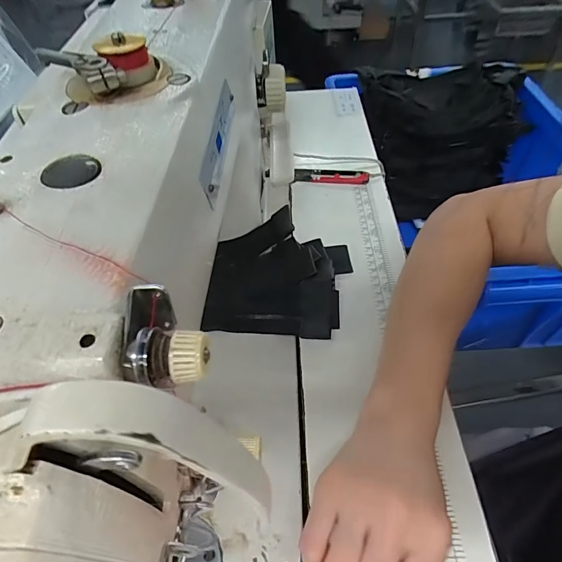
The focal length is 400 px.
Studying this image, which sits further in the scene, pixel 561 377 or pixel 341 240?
pixel 561 377

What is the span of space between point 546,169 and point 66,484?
939 millimetres

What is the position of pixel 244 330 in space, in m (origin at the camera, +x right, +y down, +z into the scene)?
(-0.032, 0.044, 0.361)

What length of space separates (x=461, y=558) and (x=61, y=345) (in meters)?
0.27

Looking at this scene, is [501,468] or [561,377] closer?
[501,468]

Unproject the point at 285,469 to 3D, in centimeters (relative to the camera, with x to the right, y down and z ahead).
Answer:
(0.3, 13.3, 28.6)

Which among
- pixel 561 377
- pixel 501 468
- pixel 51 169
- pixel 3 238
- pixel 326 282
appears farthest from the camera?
pixel 561 377

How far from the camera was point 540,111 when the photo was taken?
72.2 cm

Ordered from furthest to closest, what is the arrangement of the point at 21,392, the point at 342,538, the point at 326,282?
the point at 326,282 → the point at 342,538 → the point at 21,392

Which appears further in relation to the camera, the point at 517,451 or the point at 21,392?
the point at 517,451

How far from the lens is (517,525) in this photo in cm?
38.0

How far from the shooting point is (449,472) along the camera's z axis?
279mm

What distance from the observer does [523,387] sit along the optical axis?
0.98 metres

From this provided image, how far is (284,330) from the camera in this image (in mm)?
349

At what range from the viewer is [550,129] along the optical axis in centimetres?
74.3

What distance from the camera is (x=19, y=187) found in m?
0.14

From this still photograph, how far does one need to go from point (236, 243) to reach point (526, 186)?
0.25m

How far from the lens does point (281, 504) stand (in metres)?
0.27

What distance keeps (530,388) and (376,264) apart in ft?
2.67

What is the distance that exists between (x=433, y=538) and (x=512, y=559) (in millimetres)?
253

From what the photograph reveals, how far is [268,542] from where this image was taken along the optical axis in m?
0.26

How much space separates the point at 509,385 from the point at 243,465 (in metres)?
0.91

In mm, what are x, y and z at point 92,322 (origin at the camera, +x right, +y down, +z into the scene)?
(-50, 11, 107)
